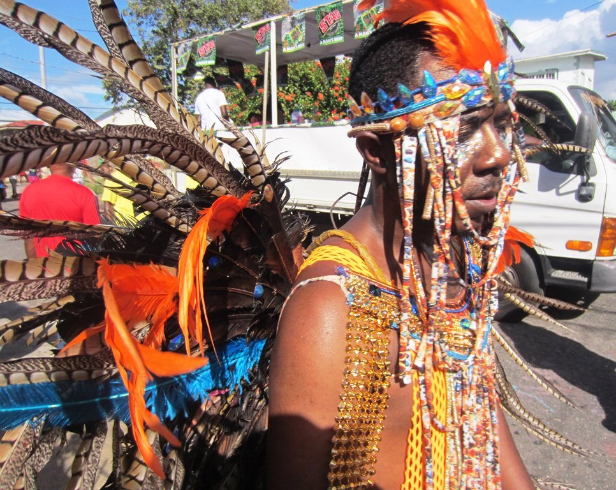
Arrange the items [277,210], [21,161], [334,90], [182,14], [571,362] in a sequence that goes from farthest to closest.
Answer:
[182,14] > [334,90] > [571,362] > [277,210] > [21,161]

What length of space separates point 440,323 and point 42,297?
103 cm

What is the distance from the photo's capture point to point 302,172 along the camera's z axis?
274 inches

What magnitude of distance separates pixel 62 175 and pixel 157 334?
310 centimetres

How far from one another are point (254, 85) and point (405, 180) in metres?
11.8

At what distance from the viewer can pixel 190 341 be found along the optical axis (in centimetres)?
130

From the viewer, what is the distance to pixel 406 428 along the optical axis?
3.82ft

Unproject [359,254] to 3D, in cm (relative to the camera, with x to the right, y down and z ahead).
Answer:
(15, 3, 127)

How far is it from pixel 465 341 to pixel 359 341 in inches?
15.4

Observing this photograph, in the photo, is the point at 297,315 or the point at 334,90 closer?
the point at 297,315

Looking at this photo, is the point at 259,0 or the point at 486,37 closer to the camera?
the point at 486,37

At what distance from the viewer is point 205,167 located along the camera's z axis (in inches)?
49.8

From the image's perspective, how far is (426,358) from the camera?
1169mm

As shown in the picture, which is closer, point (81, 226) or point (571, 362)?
point (81, 226)

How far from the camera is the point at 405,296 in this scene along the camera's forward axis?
3.91ft

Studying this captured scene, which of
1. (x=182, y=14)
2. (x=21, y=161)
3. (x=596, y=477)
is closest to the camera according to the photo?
(x=21, y=161)

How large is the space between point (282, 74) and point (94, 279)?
10.6 metres

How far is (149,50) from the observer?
1812 centimetres

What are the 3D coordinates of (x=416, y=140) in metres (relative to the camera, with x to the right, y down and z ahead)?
(0.29, -0.28, 1.19)

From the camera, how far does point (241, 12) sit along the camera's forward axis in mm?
18875

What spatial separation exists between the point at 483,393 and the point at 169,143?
111cm

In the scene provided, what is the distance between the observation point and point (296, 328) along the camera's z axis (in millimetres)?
1066

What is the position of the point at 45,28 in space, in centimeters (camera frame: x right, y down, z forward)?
(-59, -49, 100)
